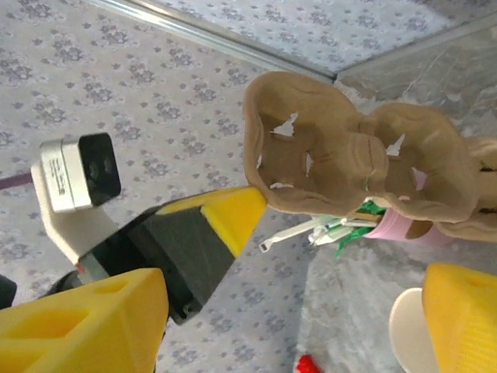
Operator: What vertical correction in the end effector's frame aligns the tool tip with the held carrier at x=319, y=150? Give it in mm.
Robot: 52 millimeters down
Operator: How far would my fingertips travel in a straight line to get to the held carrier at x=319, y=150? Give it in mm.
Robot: 186 millimeters
